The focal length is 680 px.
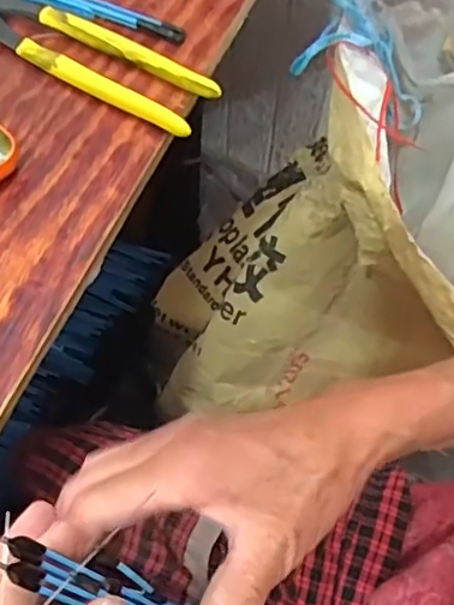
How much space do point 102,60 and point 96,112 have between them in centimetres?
4.6

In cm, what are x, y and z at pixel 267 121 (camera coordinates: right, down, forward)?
(6.7, -30.4, 116.2)

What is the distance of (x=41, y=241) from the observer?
1.313ft

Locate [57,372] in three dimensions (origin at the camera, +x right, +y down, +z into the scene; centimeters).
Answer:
(-24.7, 10.2, 96.8)

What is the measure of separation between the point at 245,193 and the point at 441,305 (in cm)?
75.7

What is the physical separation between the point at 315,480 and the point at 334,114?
15.35 inches

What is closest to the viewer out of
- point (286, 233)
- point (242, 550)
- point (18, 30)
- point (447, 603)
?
point (242, 550)

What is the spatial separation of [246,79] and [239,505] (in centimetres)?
93.3

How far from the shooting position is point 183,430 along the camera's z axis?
0.292m

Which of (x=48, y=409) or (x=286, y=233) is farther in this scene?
(x=48, y=409)

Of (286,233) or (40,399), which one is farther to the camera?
(40,399)

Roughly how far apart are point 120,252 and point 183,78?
1.955ft

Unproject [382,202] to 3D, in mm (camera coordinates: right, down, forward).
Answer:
(118, -76, 527)

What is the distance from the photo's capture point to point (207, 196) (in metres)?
1.220

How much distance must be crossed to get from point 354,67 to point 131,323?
0.541 metres

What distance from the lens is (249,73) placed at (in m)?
1.083

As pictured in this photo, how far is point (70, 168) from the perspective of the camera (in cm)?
42.5

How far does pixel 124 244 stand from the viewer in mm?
1052

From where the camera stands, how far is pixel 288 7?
0.959 m

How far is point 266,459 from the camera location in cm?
27.8

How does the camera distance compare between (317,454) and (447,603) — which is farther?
(447,603)

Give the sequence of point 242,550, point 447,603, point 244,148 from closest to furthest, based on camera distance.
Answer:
point 242,550 < point 447,603 < point 244,148

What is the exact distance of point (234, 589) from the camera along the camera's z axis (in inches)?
9.80
